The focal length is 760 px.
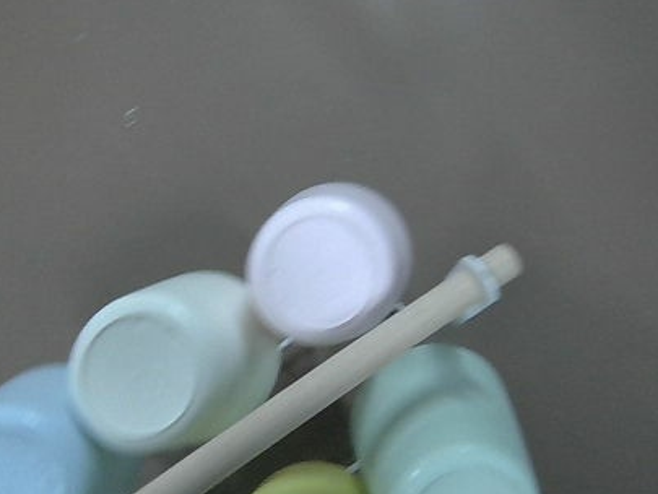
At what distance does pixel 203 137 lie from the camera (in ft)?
1.573

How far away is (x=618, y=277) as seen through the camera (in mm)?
460

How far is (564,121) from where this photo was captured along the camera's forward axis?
487mm

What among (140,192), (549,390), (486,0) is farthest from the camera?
(486,0)

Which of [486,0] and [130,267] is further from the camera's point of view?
[486,0]

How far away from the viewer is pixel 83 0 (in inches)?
19.83

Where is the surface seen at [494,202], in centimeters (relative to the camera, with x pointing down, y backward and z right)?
(-2.8, -47.2, 10.4)

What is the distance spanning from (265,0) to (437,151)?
15.4cm

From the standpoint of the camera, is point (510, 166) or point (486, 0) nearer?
point (510, 166)

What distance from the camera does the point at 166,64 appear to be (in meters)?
0.493

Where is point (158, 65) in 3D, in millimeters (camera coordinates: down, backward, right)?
(-117, -492, -110)

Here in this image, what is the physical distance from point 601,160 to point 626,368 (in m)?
0.133

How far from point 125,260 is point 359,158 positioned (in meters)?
0.156

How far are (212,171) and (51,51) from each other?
13.3 cm

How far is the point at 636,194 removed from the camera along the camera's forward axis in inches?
18.68

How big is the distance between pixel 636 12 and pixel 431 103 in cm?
15.9

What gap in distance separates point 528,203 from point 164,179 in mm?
227

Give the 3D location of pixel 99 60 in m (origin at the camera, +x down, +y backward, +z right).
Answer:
(-0.119, -0.492, -0.147)

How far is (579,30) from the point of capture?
505 mm

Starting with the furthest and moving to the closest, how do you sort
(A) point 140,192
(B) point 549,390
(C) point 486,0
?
(C) point 486,0 → (A) point 140,192 → (B) point 549,390

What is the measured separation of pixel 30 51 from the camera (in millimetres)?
493

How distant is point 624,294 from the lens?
45.7 cm
